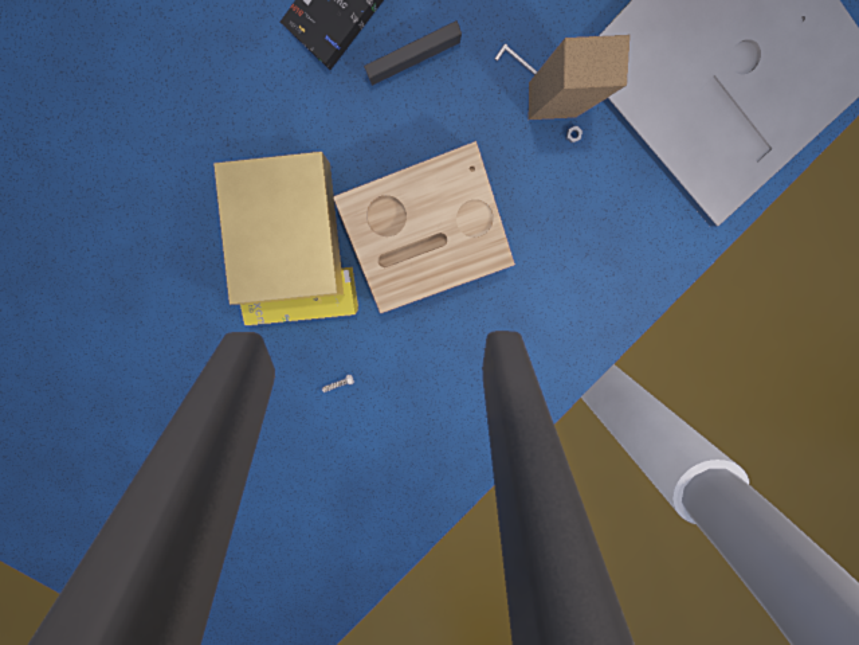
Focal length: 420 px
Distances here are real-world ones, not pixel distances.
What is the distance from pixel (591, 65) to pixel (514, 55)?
4.7 in

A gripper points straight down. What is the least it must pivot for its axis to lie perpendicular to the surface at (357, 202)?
0°

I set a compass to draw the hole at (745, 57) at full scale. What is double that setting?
1.1 in

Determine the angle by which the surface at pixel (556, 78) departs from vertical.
0°

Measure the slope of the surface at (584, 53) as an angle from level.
0°

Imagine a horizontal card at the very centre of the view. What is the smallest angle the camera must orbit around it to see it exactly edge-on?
75°

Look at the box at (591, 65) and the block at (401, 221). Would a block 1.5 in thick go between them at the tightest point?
yep

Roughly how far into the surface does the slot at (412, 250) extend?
0.5 in

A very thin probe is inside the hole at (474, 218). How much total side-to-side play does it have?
1.4 in

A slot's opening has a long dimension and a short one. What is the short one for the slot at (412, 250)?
0.5 in

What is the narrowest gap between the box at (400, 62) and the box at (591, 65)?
2.9 in

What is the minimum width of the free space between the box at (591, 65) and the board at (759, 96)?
0.2 in

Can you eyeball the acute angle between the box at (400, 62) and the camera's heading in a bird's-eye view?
69°

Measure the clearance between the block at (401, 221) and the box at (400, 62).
3.4 in

